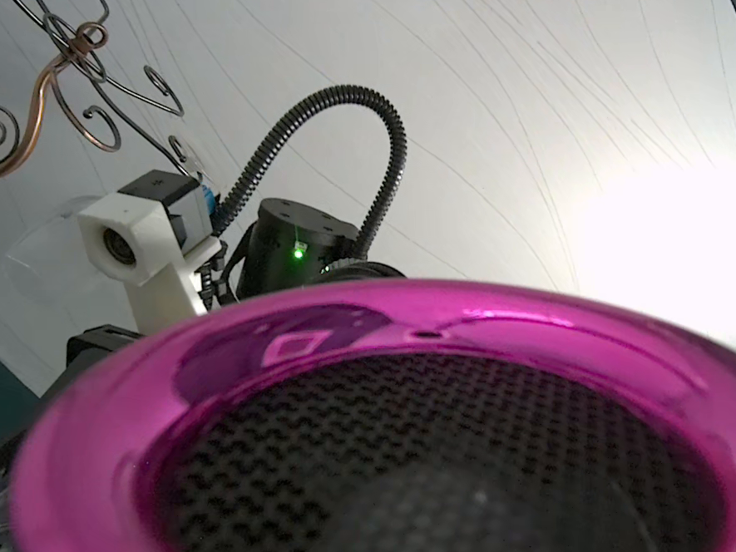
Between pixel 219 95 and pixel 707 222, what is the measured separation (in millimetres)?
653

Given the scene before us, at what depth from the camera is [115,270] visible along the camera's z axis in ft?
0.885

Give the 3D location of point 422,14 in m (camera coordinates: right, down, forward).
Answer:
(0.066, -0.290, 0.654)

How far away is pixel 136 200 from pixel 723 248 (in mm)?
767

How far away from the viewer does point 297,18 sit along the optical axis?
651mm

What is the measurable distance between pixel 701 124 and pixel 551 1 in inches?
9.95

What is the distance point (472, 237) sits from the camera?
28.38 inches

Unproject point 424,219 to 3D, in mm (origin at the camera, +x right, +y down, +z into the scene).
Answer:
(75, -69, 713)

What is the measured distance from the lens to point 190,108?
67.1 centimetres

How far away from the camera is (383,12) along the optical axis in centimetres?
65.2

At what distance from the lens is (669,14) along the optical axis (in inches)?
25.94

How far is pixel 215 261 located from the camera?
268 mm

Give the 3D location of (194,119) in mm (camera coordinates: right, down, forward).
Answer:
(-199, -172, 674)

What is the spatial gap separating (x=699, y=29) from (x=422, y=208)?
1.344ft

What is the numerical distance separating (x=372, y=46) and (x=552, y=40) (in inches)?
8.69

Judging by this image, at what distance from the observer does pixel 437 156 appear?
69.4 centimetres

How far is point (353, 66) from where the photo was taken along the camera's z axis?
666 mm

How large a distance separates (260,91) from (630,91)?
460 mm
